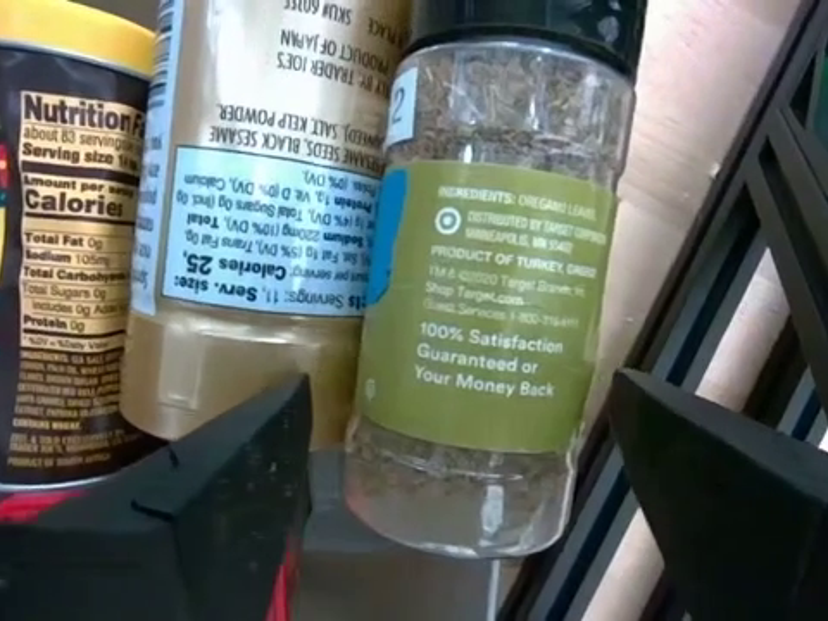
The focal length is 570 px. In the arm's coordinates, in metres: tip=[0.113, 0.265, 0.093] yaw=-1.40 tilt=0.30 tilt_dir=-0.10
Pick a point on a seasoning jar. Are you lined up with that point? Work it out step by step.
Seasoning jar: pixel (514, 83)
Going straight down, the gripper lands at: (473, 407)
Gap right in the image ≈ 0.004 m
Gap up in the image ≈ 0.056 m
Image right, in the arm's axes = (cos(yaw), sin(yaw)) = (cos(-1.40), sin(-1.40)) = (0.170, -0.985)
Image up, in the arm's axes = (-sin(yaw), cos(yaw)) = (0.985, 0.170)
Move = gap right × image right + gap up × image up = 0.004 × (0.170, -0.985) + 0.056 × (0.985, 0.170) = (0.056, 0.006) m
Target = tip + move = (0.113, 0.265) + (0.056, 0.006) = (0.169, 0.271) m
Distance to move = √(0.056² + 0.006²) = 0.056 m
Lined up (within 0.02 m)? 0.056 ≥ 0.02, so no
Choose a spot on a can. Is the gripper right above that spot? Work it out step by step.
Can: pixel (50, 100)
Going straight down, the gripper lands at: (473, 407)
Gap right in the image ≈ -0.085 m
Gap up in the image ≈ 0.061 m
Image right, in the arm's axes = (cos(yaw), sin(yaw)) = (cos(-1.40), sin(-1.40)) = (0.170, -0.985)
Image up, in the arm's axes = (-sin(yaw), cos(yaw)) = (0.985, 0.170)
Move = gap right × image right + gap up × image up = -0.085 × (0.170, -0.985) + 0.061 × (0.985, 0.170) = (0.046, 0.094) m
Target = tip + move = (0.113, 0.265) + (0.046, 0.094) = (0.159, 0.359) m
Distance to move = √(0.046² + 0.094²) = 0.105 m
Lined up (within 0.02 m)? 0.105 ≥ 0.02, so no
